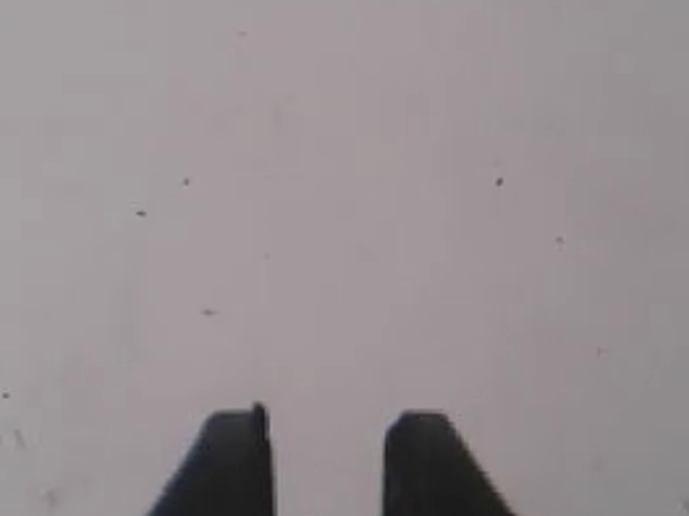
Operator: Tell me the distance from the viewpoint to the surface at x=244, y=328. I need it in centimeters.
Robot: approximately 28.7 cm
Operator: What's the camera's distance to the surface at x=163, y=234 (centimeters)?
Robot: approximately 30.6 cm
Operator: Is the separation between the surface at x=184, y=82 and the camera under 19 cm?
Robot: nope
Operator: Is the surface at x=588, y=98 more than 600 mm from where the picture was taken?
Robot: nope
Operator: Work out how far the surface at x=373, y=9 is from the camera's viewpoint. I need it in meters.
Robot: approximately 0.367 m
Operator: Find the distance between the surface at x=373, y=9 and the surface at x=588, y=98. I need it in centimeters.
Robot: approximately 6.8 cm
